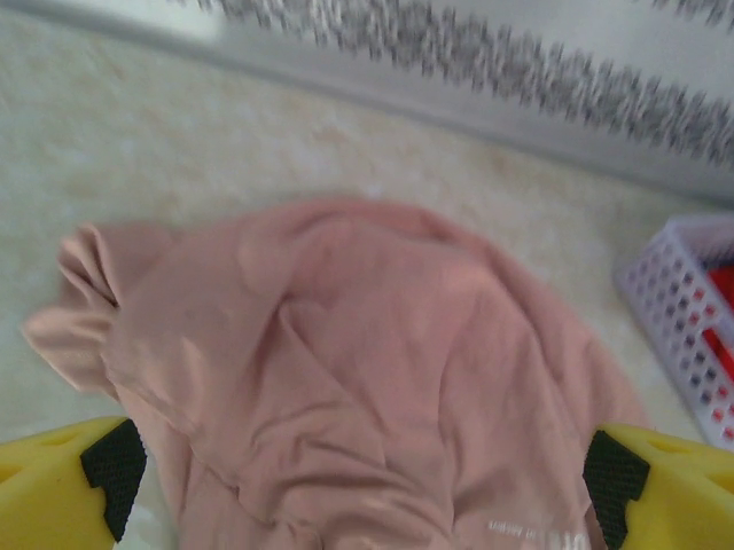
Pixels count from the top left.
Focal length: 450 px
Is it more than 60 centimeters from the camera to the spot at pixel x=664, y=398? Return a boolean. false
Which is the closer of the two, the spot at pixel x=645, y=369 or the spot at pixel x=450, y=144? the spot at pixel x=645, y=369
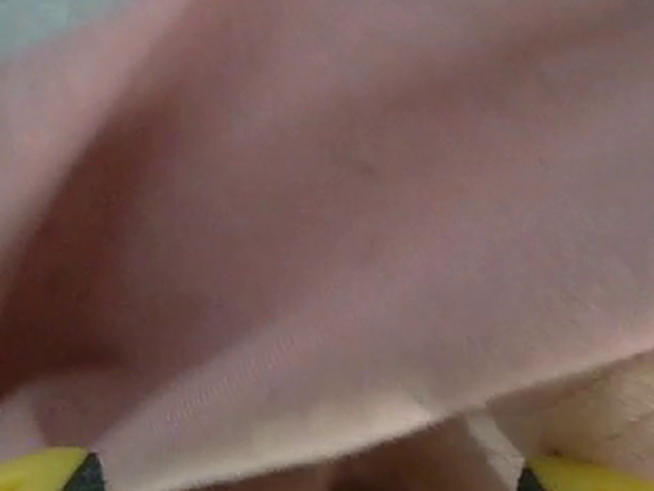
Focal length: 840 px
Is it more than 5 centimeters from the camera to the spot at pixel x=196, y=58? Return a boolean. true
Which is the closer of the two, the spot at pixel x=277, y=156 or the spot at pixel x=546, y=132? the spot at pixel x=546, y=132
